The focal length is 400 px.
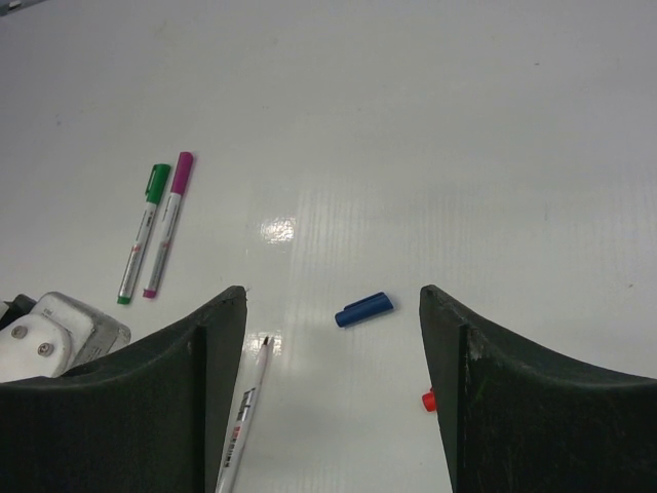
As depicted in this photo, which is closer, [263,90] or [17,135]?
[263,90]

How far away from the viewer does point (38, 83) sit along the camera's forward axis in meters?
0.54

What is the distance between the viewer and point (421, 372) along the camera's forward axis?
0.26 metres

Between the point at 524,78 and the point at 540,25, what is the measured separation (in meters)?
0.04

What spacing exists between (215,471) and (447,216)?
22.1 centimetres

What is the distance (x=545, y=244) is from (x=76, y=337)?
0.849 feet

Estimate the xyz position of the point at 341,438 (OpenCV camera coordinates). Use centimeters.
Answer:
(0.4, 12.6, 27.2)

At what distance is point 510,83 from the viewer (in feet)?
0.94

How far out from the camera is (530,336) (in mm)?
244

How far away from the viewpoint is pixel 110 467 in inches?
2.54

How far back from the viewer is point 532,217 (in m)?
0.26

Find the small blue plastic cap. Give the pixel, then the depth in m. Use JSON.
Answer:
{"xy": [363, 309], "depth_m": 0.280}

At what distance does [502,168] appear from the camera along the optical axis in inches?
10.78

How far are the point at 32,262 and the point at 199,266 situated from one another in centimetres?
24.2

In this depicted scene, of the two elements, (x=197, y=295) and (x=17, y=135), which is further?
(x=17, y=135)

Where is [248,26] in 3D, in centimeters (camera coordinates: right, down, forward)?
(-8.8, -23.0, 40.7)

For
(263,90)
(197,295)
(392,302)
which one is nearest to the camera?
(392,302)

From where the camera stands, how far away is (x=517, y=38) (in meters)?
0.29
